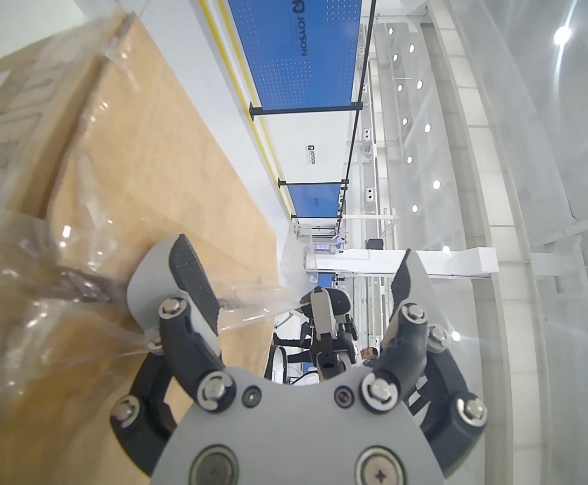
depth reading for the surface at 534,308:
4.97 metres
depth of the surface at 497,90:
6.47 metres
direct distance the surface at 484,347–the surface at 333,59:
7.70 metres
